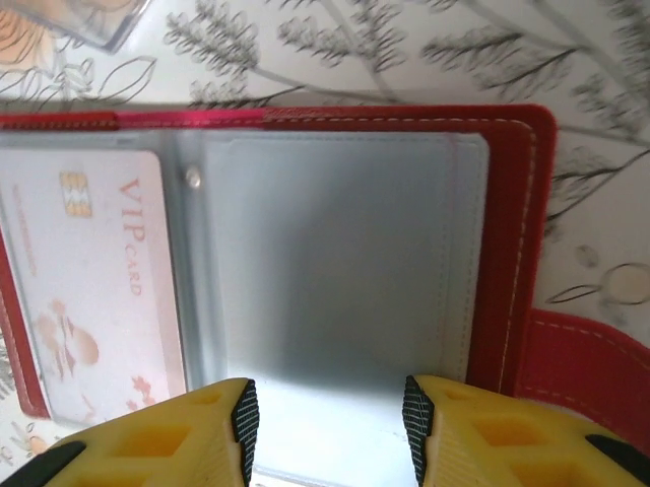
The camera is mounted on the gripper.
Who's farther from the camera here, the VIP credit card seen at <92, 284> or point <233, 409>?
the VIP credit card seen at <92, 284>
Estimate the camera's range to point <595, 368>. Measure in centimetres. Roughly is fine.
~8 cm
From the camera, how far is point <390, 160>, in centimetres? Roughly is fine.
~8 cm
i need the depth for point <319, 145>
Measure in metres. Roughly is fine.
~0.08 m
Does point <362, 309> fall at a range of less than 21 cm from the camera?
yep
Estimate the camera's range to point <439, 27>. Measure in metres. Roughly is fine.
~0.08 m
